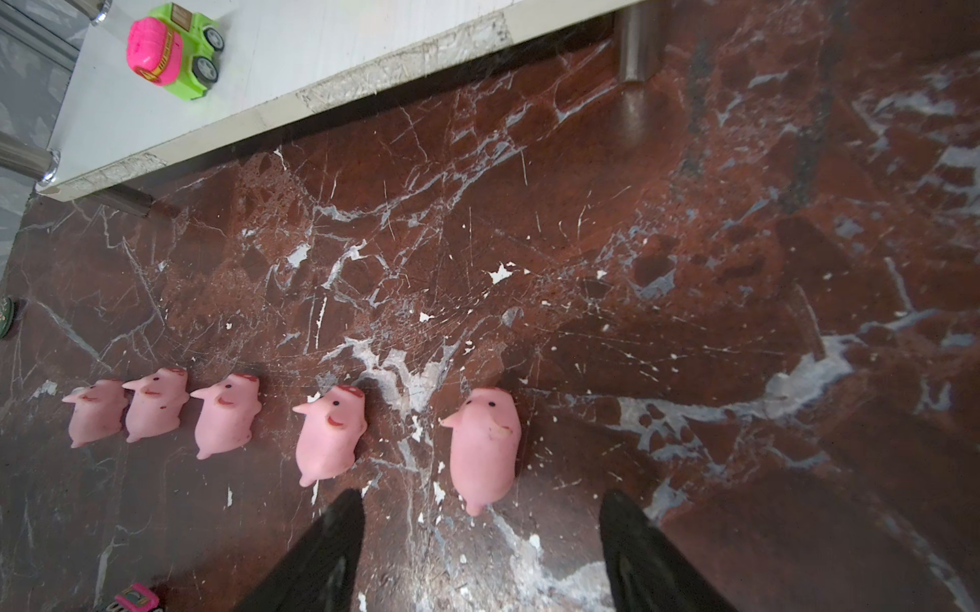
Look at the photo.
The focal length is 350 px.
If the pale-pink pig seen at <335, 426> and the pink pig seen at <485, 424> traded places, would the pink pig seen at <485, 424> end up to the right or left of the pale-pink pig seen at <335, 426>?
Left.

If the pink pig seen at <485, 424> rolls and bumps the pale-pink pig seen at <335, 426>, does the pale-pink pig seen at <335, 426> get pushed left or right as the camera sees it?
Left.

